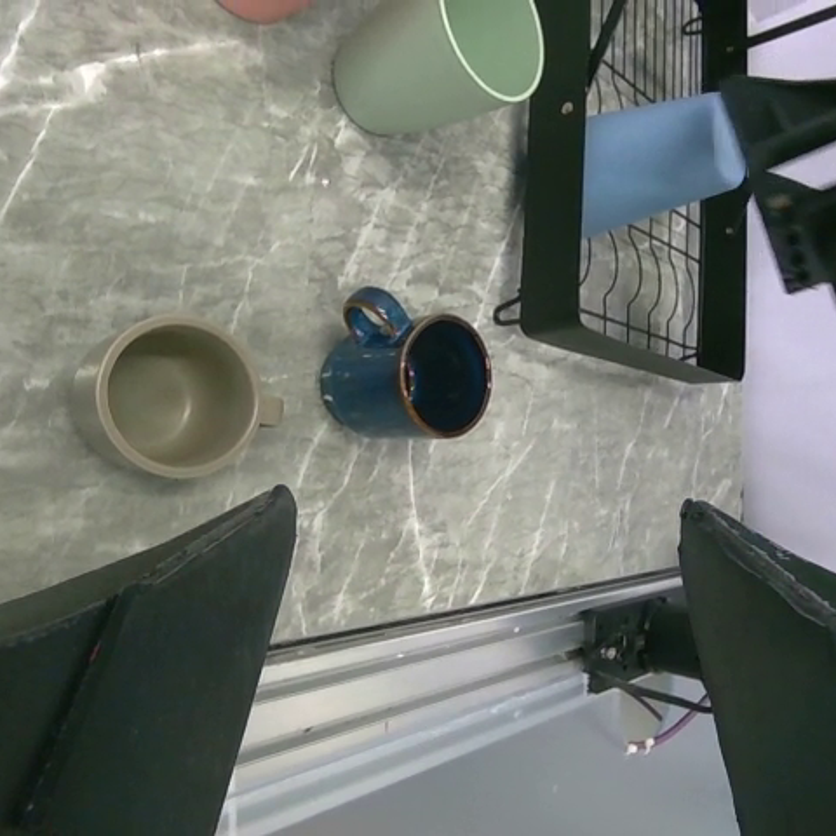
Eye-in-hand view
How far does the hand need to go straight ahead to be even with the blue cup seen at (664,155)? Answer in a sentence.
Answer:
The approach-axis offset between the TCP and the blue cup seen at (664,155) is 0.331 metres.
Compute the lateral displacement of the blue cup seen at (664,155) from the center of the fingertips. Answer in a sentence.
Answer:
The left/right displacement of the blue cup seen at (664,155) relative to the tool tip is 0.101 metres right.
How far does the TCP still need to travel forward to reach the level of the dark navy mug seen at (404,378)? Answer in a sentence.
Answer:
The forward offset of the dark navy mug seen at (404,378) from the gripper's fingertips along the gripper's pointing direction is 0.144 metres.
would 0.21 metres of forward travel leave the gripper short of the olive-tan mug seen at (169,401)
Answer:
No.
I'm aiming for the dark navy mug seen at (404,378): left or right from here? Answer in a sentence.
Answer:
The dark navy mug seen at (404,378) is positioned to the gripper's left.
how far left or right do the fingers have to go to be in line with the pale green cup seen at (425,65)
Answer in a sentence.
Answer:
Laterally, the pale green cup seen at (425,65) lies away from the gripper tips by 0.039 metres left.
